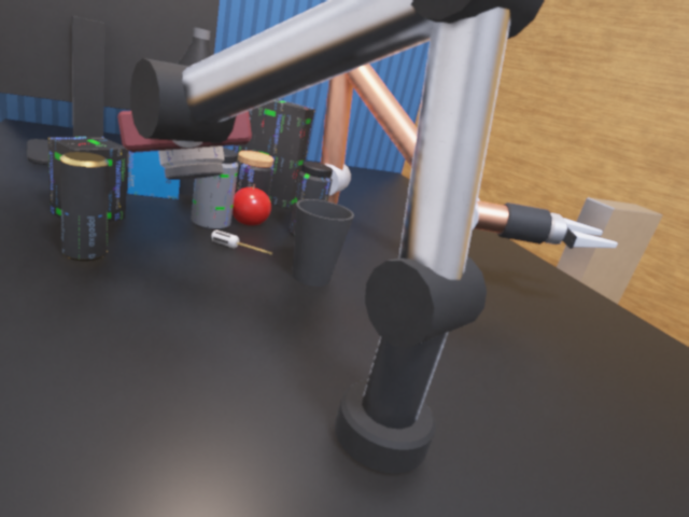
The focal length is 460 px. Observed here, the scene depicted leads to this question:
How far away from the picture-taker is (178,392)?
1.402 feet

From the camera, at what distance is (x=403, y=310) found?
0.346 m

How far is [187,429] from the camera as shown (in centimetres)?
39.1

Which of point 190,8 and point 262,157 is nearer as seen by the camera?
point 262,157

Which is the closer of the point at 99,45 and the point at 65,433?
the point at 65,433

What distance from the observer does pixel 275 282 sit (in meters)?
0.671

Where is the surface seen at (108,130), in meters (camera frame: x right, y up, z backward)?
(-0.651, 0.352, -1.266)

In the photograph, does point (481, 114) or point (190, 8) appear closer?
point (481, 114)

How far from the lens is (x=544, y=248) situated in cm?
267.4

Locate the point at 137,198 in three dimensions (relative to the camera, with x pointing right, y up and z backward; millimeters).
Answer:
(-387, 112, -858)

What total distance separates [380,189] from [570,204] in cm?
164.6

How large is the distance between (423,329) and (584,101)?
2568mm

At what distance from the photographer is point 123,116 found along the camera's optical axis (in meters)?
0.525

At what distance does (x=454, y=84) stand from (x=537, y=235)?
19.84 inches

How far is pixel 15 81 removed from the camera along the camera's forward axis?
2.953ft

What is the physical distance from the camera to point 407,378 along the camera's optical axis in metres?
0.375

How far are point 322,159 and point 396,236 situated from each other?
235 millimetres

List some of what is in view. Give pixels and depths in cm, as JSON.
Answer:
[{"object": "jar", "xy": [215, 195], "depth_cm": 77.0}, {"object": "monitor", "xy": [92, 52], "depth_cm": 92.0}, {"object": "can", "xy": [84, 205], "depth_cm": 57.5}, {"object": "screwdriver", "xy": [229, 240], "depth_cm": 73.7}]
